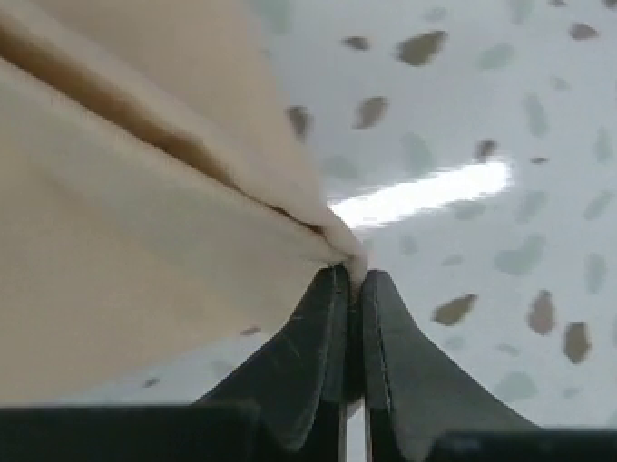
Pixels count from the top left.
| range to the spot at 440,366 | 9.3 cm. |
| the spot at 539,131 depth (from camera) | 27.2 cm. |
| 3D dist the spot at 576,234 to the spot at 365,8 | 12.8 cm. |
